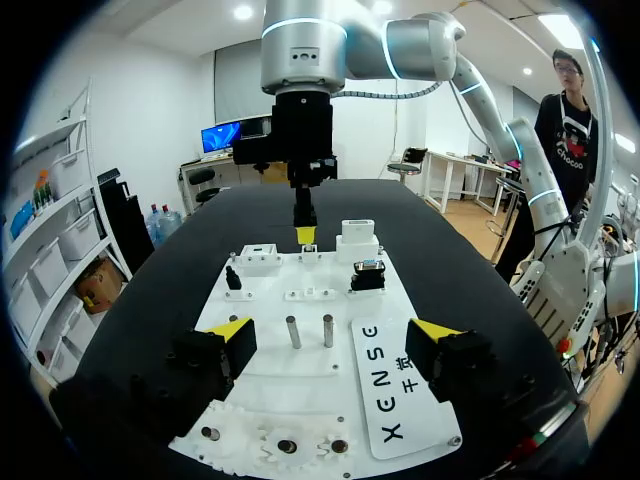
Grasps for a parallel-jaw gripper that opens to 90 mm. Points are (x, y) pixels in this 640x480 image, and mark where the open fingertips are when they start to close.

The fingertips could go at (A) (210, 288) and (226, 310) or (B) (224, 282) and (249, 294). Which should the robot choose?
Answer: B

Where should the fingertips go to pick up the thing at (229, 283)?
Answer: [[219, 295], [251, 280]]

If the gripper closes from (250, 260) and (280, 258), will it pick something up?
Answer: No

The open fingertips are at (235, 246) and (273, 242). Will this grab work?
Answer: No

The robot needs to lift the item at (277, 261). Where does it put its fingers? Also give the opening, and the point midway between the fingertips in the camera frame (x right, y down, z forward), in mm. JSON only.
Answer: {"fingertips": [[250, 273], [282, 249]], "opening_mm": 73, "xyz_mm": [-93, 24, 307]}

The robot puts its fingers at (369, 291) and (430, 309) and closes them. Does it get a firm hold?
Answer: No

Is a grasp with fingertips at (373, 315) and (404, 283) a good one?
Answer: No

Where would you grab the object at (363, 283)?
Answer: [[339, 287], [391, 280]]

